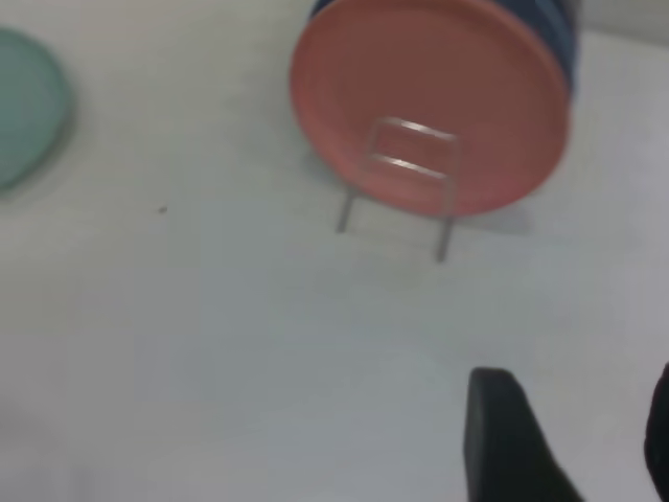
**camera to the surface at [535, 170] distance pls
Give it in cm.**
roughly 45.2 centimetres

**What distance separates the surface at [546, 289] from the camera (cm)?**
roughly 50.0 centimetres

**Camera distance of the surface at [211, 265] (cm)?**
roughly 49.9 centimetres

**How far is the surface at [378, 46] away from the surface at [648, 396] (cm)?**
roughly 31.4 centimetres

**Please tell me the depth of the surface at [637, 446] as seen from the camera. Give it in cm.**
roughly 44.0 centimetres

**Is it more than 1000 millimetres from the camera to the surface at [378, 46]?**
no

